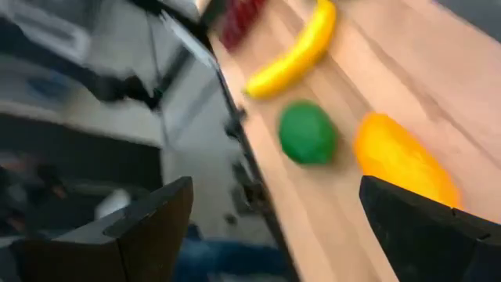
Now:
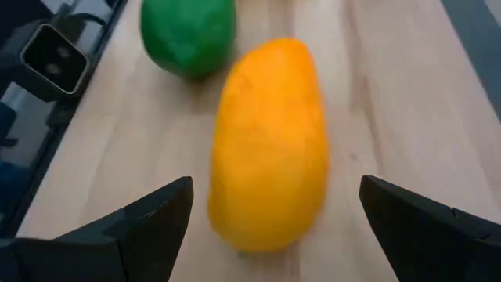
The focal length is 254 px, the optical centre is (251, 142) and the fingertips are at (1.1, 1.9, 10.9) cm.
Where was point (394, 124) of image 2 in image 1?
[469, 115]
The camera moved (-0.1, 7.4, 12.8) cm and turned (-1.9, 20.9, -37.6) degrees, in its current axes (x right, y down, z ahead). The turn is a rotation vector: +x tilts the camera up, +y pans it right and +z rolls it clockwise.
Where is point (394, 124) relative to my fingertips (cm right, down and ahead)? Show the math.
Match in image 1: (469, 115)
Lens distortion: small
Corrected for the turn = (469, 115) rotated by (1.9, -20.9, 37.6) degrees = (327, 199)
Parallax in y = 199 - 124 = 75 px
Pixels from centre = 199 - 142 = 57 px
Depth = (focal length × move down - pixels from centre × move ahead) / parallax = (254 × 7.4 - 57 × 12.8) / 75 = (1879.6 - 729.6) / 75 = 1150 / 75 = 15.3 cm
Right of the camera = (x - centre x) × depth / focal length = (394 - 251) × 15.3 / 254 = 8.6 cm
Down from the camera = (y - centre y) × depth / focal length = (124 - 142) × 15.3 / 254 = -1.1 cm
Offset = (right, down, depth) - fingertips = (8.6, -1.1, 15.3) - (1.1, 1.9, 10.9) = (7.5, -3.0, 4.4) cm
Would the fingertips close on that exact spot? no
